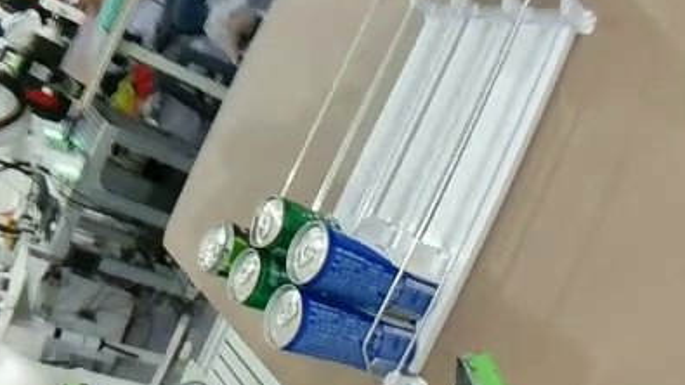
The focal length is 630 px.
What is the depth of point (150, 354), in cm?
285.7
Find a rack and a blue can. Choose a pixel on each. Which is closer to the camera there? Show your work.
Rack: pixel (430, 176), depth: about 61.0 cm
Blue can: pixel (330, 264), depth: about 47.9 cm
Depths: 47.9 < 61.0
Closer to the camera: blue can
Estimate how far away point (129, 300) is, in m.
3.284
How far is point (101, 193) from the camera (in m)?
2.430
